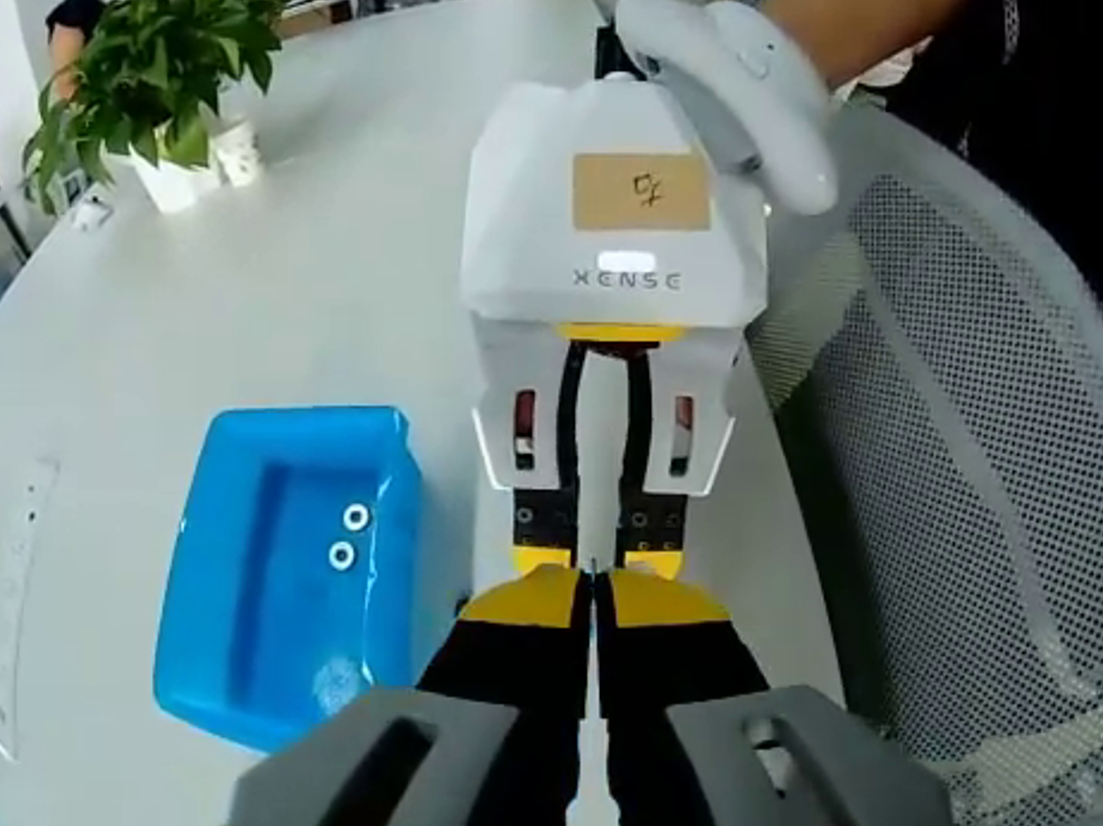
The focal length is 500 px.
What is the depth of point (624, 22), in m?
0.090
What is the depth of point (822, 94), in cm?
8.3
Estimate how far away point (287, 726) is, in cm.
15.2
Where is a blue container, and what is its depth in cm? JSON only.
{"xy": [290, 586], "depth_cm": 20.5}
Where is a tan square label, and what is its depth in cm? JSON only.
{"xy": [624, 192], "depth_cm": 8.7}
